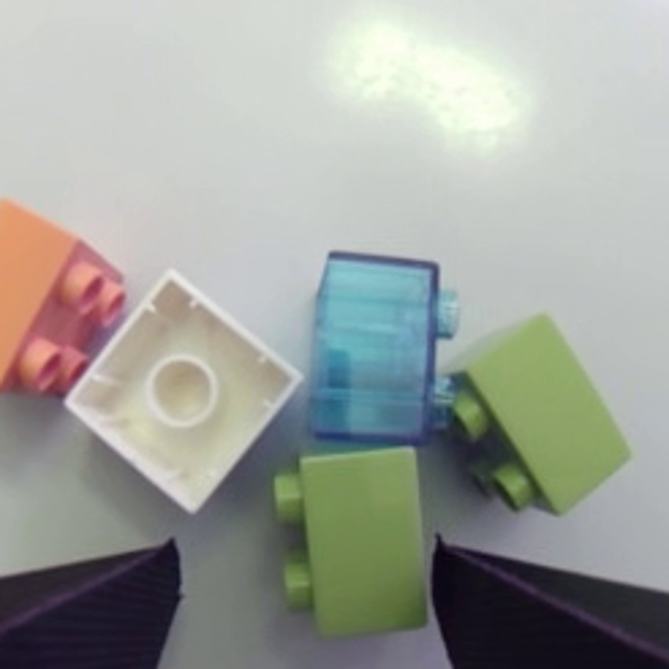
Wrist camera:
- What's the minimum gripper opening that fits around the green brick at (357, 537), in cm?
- 2 cm, roughly.
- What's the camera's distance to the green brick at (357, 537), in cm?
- Roughly 10 cm from the viewpoint.
